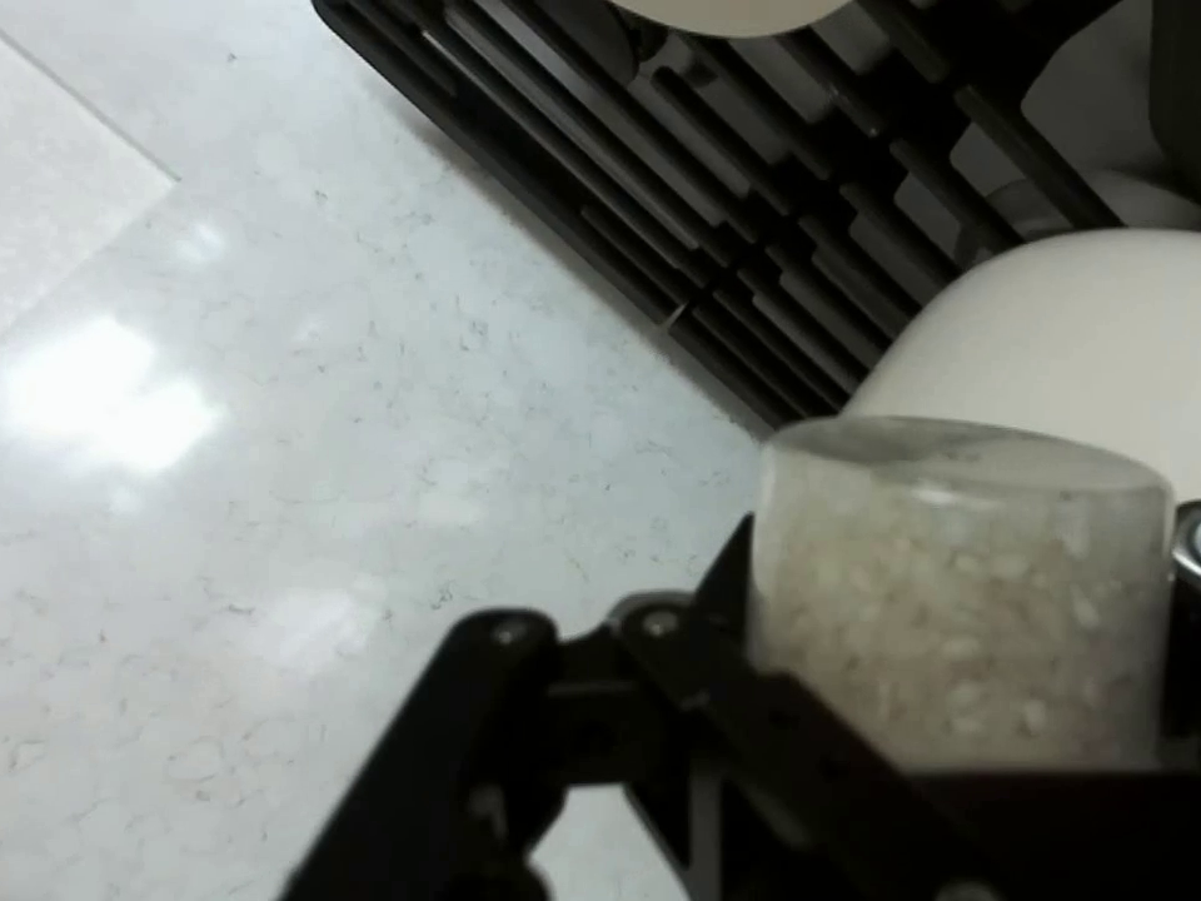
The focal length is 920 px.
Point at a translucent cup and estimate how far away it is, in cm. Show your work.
Pixel: (960, 542)
Edges: (755, 586), (1167, 606)
Size in pixels = sqrt((1167 - 755)**2 + (606 - 586)**2) = 412 px
Real size ~ 5.7 cm
Distance from the camera = focal length * real size / size in pixels = 920 * 5.7 / 412 = 12.7 cm
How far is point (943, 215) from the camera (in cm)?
30.0
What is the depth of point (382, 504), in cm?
51.3
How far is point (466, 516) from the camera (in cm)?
52.7
